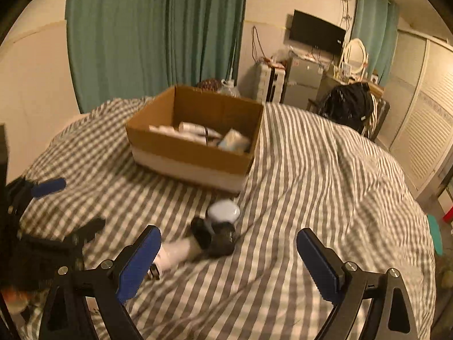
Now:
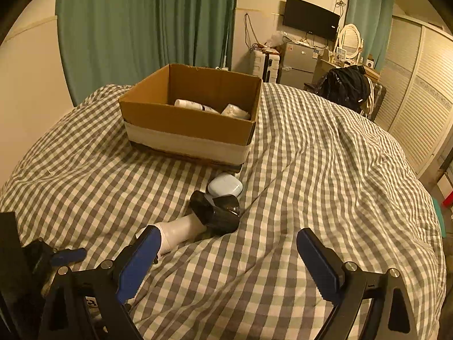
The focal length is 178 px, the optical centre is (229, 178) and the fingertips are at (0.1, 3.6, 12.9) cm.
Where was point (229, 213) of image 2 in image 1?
[225, 238]
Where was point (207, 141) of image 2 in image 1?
[209, 170]
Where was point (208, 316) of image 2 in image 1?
[202, 328]
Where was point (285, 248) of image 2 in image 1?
[272, 275]
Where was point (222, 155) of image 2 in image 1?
[222, 182]
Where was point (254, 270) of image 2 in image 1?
[244, 291]
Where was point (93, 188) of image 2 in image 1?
[100, 207]
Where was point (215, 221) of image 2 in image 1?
[213, 244]
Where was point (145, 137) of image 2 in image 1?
[150, 160]
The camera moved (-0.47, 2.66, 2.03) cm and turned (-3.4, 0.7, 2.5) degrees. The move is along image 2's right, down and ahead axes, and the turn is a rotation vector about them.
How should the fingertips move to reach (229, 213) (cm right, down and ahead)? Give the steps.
Match in image 1: (225, 238)
Lens distortion: too large to triangulate
Estimated depth: about 21.8 cm
Right of the camera: about -0.1 cm
Down from the camera: about 4.4 cm
From the fingertips = (right, down, depth) - fingertips = (-0.1, 4.4, 21.8) - (0.1, 3.6, 12.9) = (-0.2, 0.8, 8.9) cm
Between the fingers? no
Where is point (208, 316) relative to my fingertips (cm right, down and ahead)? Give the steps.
Match in image 1: (202, 328)
Lens distortion: too large to triangulate
Estimated depth: about 12.4 cm
Right of the camera: about -1.9 cm
Down from the camera: about 12.5 cm
From the fingertips = (right, down, depth) - fingertips = (-1.9, 12.5, 12.4) - (0.1, 3.6, 12.9) = (-2.0, 8.9, -0.5) cm
Between the fingers? no
